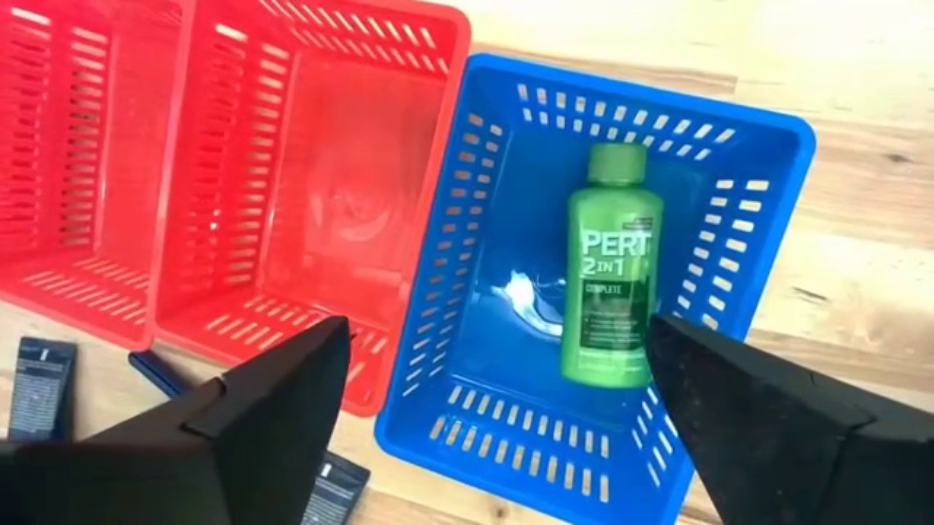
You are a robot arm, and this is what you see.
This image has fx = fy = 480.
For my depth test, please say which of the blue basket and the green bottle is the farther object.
blue basket
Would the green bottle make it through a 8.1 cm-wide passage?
yes
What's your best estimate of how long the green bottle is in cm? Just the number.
9.9
